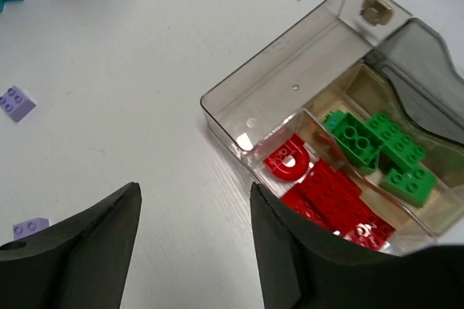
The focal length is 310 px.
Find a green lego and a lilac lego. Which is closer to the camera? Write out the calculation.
Green lego: pixel (413, 186), depth ≈ 31.2 cm
Lilac lego: pixel (14, 102), depth ≈ 39.7 cm
Comparison: 31.2 < 39.7
Closer: green lego
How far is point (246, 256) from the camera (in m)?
0.331
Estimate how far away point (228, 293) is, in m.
0.322
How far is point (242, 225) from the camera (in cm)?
34.1
